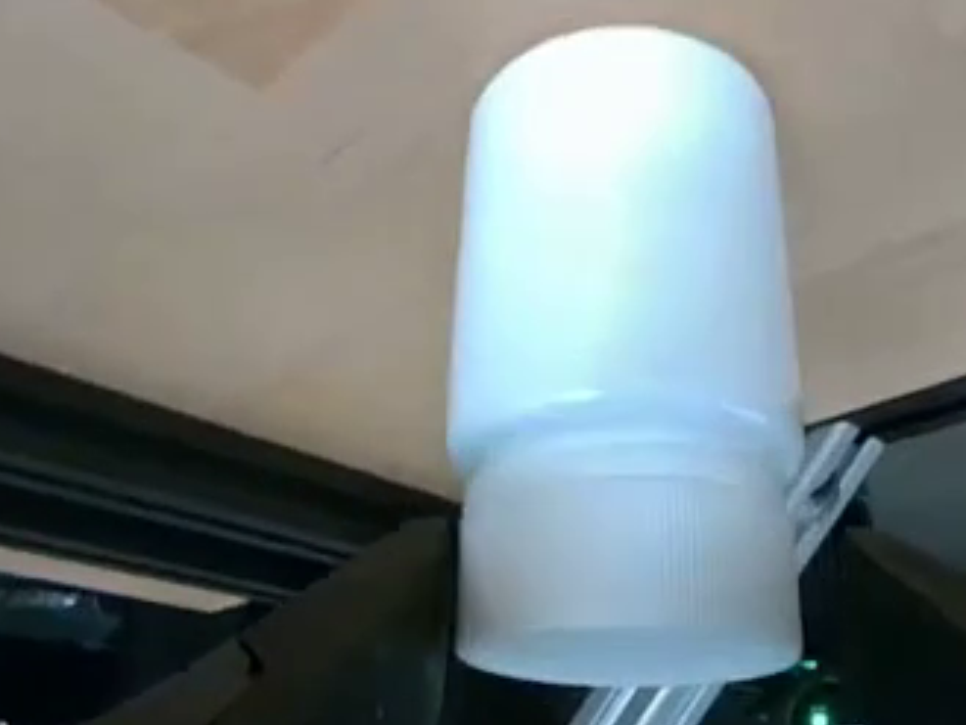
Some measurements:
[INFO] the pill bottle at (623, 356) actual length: 7.8 cm
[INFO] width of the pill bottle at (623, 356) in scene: 3.9 cm
